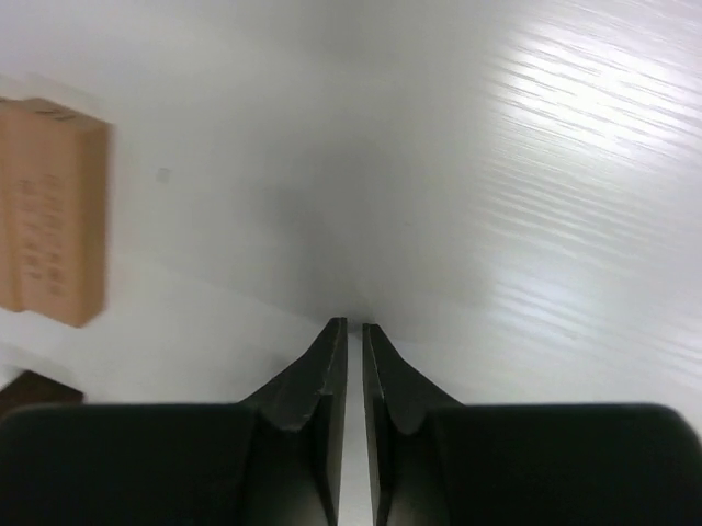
So how far away from us is the point at (211, 290) in this picture? Answer: Looks like 15.5 cm.
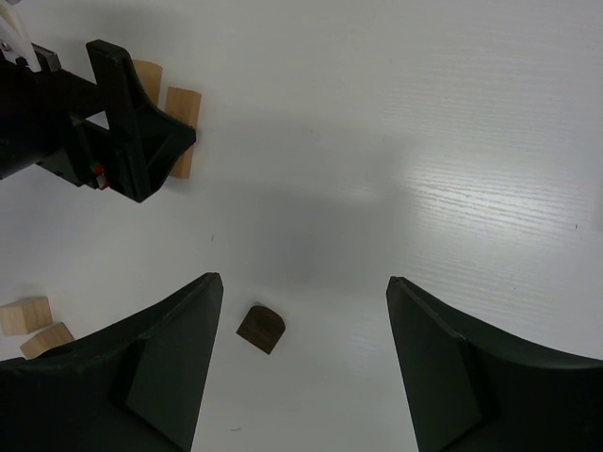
So how far away from us is the point at (31, 19) in this picture? Answer: Looks like 34.5 cm.
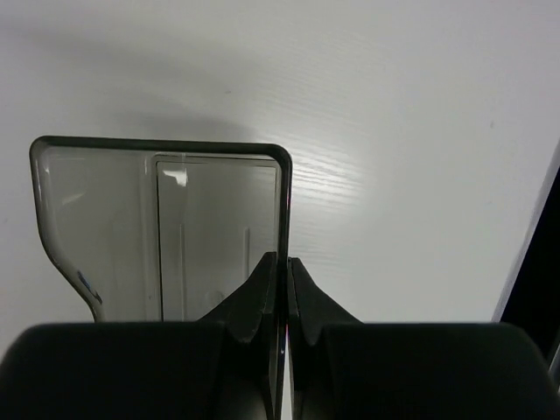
So how far away from us is the point at (418, 209) in this picture? Answer: Looks like 29.2 cm.
